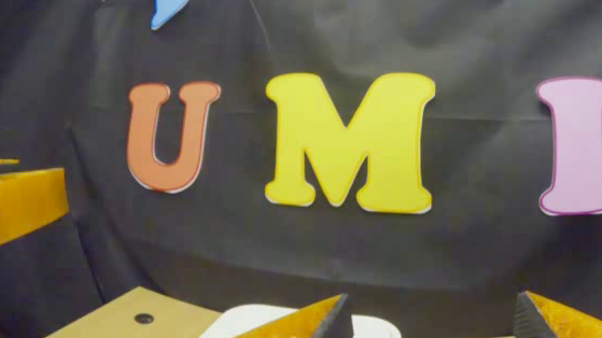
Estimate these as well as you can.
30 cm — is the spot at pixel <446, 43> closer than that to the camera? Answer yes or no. no
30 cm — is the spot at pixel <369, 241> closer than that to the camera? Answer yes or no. no
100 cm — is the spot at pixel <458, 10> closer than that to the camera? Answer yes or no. yes
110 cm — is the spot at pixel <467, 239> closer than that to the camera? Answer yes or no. yes
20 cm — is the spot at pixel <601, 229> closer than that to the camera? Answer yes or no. no
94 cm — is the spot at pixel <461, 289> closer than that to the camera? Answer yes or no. yes
